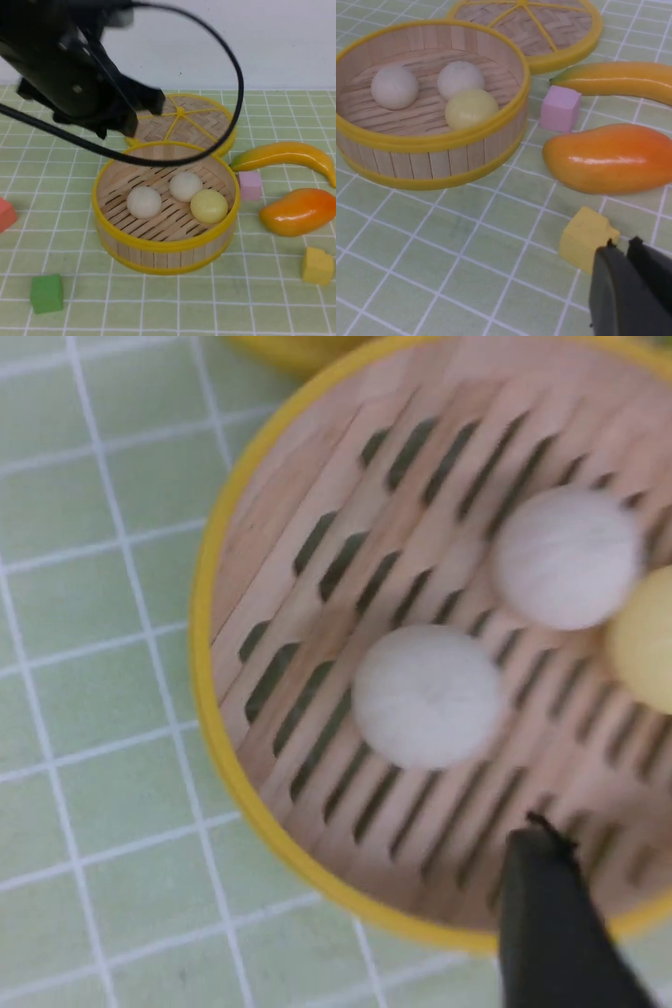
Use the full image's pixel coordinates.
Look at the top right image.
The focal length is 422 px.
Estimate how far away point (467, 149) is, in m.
0.399
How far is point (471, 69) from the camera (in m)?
0.456
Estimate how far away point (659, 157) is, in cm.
37.4
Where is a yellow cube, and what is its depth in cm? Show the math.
Location: (584, 238)
Edge pixels: (568, 261), (605, 217)
Apparent size = sqrt((605 - 568)^2 + (261 - 217)^2) = 57 px
True size ≈ 4.8 cm
Depth = focal length * true size / apparent size = 422 * 4.8 / 57 = 35.5 cm
